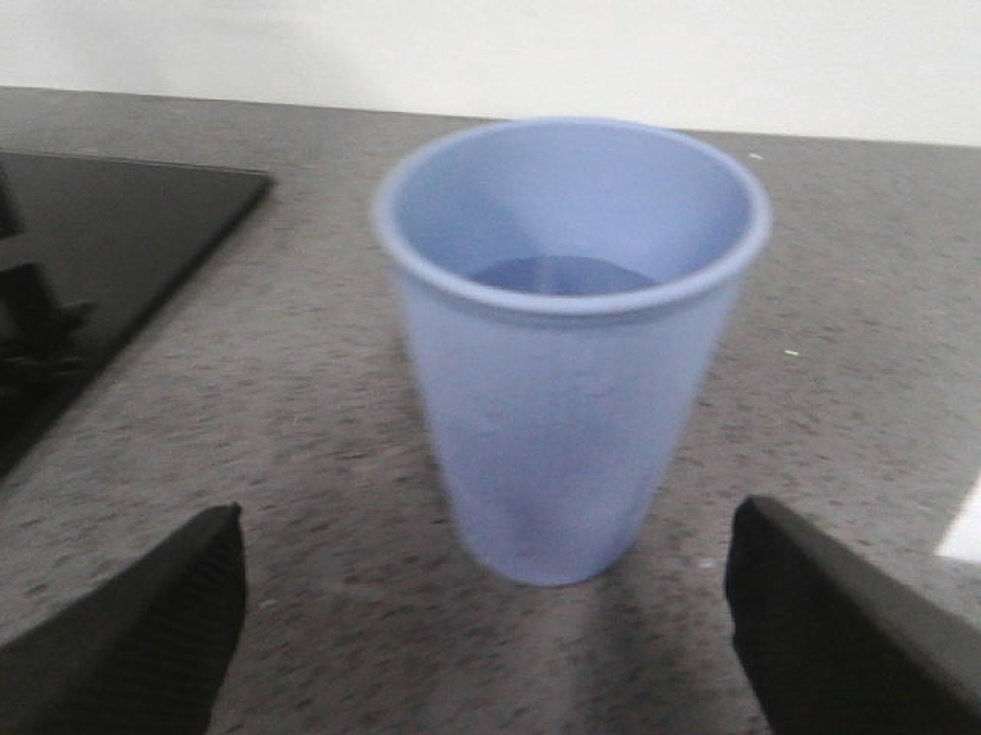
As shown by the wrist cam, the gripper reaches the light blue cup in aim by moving up.
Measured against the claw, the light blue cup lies right.
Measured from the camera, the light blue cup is 136 millimetres away.
